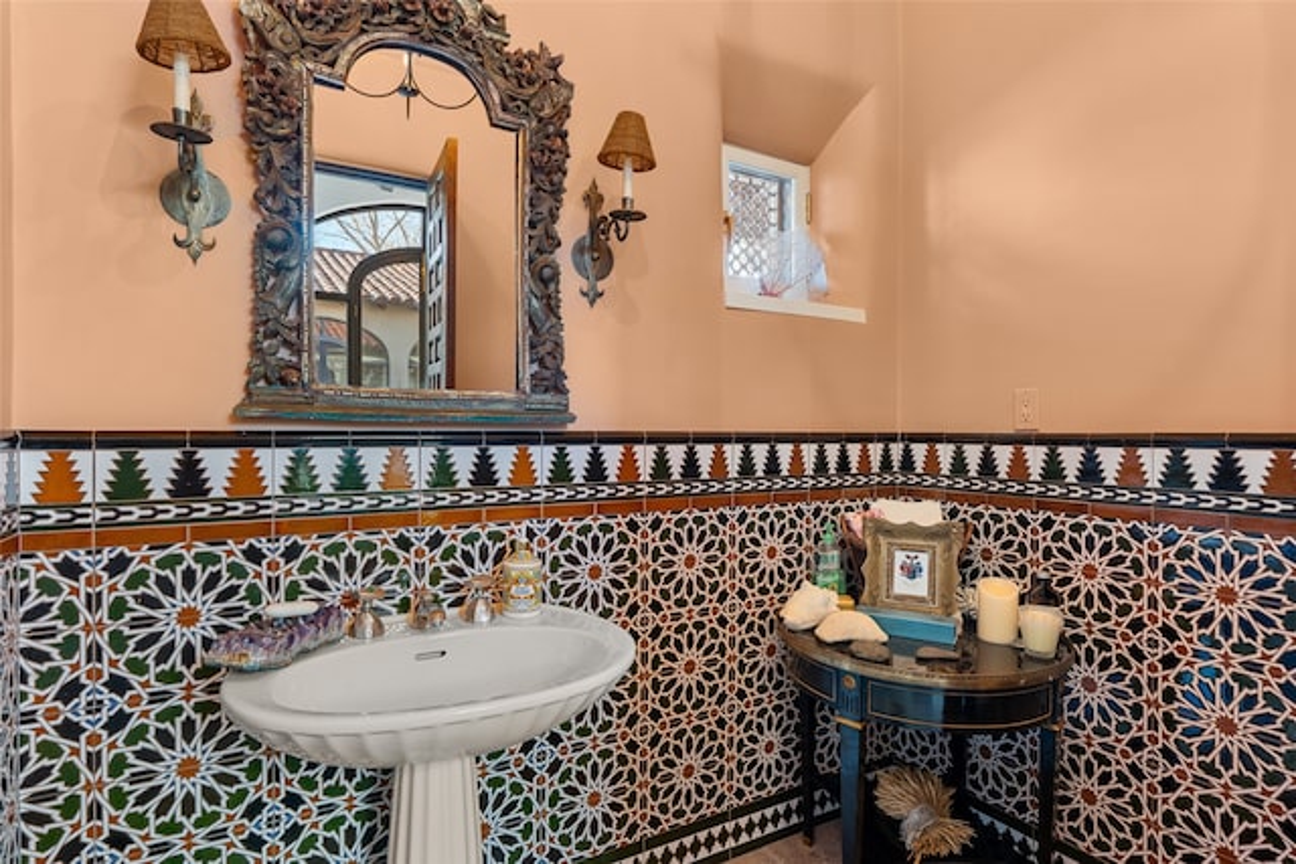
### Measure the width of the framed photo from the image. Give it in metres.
0.18

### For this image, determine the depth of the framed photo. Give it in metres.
1.48

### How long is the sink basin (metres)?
0.57

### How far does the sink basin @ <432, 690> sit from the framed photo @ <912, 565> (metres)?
0.90

